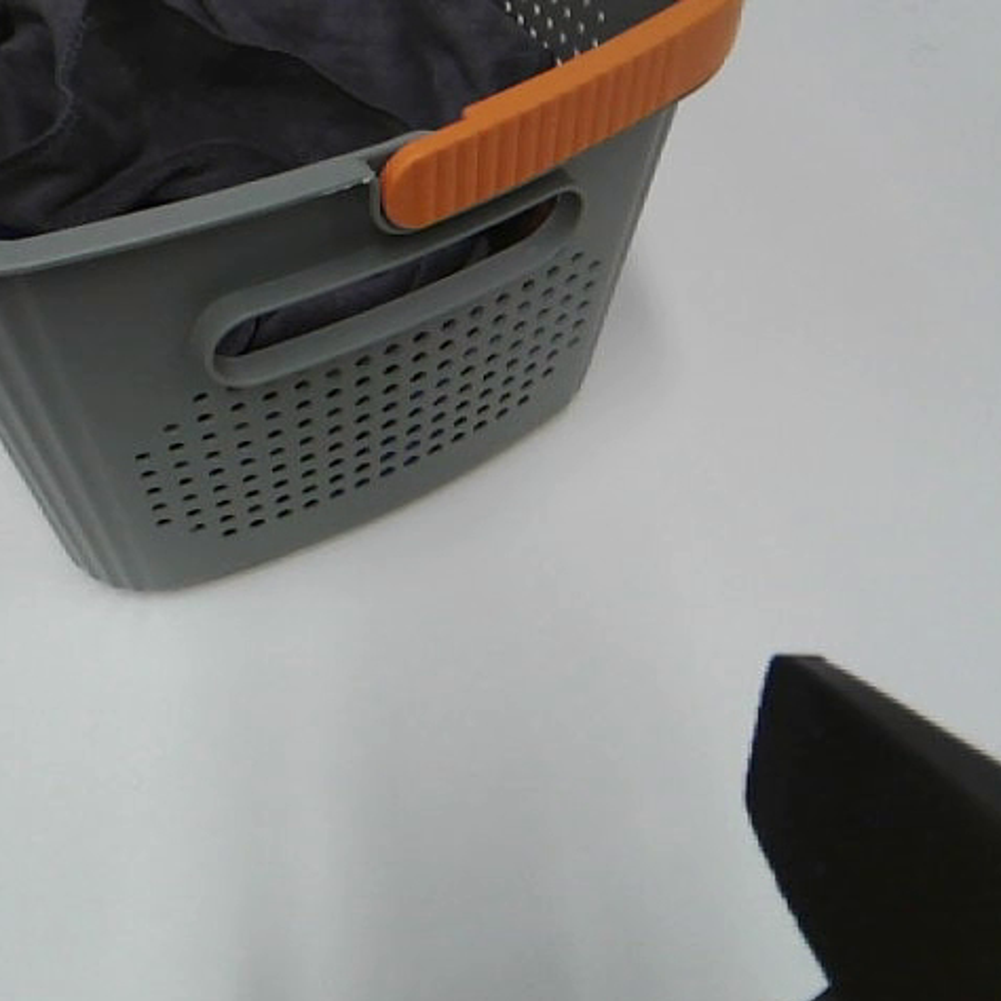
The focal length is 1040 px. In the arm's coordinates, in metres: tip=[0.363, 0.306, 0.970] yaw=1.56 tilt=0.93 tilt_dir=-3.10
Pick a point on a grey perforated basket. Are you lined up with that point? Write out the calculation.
Grey perforated basket: pixel (180, 463)
Going straight down, the gripper lands at: (379, 983)
Error right in the picture ≈ -0.058 m
Error up in the picture ≈ 0.135 m
Picture right, in the arm's axes = (cos(yaw), sin(yaw)) = (cos(1.56), sin(1.56)) = (0.011, 1.000)
Picture up, in the arm's axes = (-sin(yaw), cos(yaw)) = (-1.000, 0.011)
Move = error right × picture right + error up × picture up = -0.058 × (0.011, 1.000) + 0.135 × (-1.000, 0.011) = (-0.136, -0.057) m
Target = tip + move = (0.363, 0.306) + (-0.136, -0.057) = (0.227, 0.249) m
Length of the move = √((-0.136)² + (-0.057)²) = 0.147 m
Lined up (within 0.02 m)? 0.147 ≥ 0.02, so no
